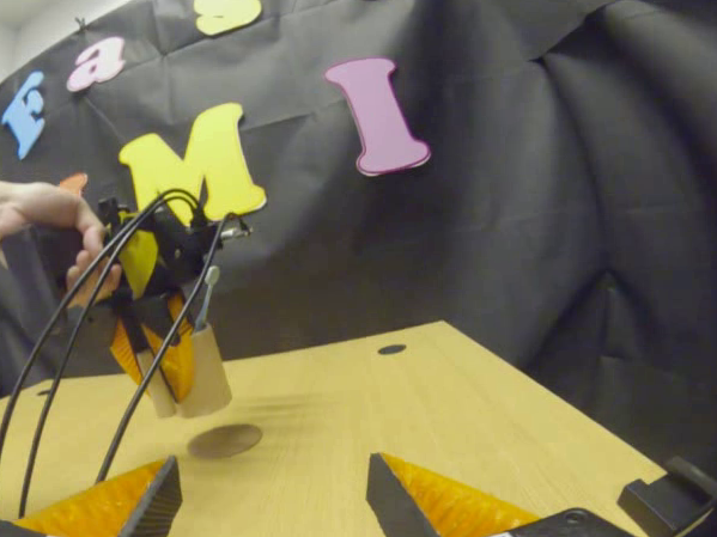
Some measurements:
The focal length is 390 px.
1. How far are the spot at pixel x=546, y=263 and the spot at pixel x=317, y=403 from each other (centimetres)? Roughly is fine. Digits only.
57
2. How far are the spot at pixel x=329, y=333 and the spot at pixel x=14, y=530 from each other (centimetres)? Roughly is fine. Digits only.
77
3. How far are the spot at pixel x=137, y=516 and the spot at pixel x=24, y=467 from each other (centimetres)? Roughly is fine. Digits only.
45
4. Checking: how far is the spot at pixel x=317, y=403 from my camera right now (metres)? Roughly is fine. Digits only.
0.46
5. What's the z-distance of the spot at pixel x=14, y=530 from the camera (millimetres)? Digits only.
43
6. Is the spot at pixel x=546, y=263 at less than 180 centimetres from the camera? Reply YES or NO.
YES
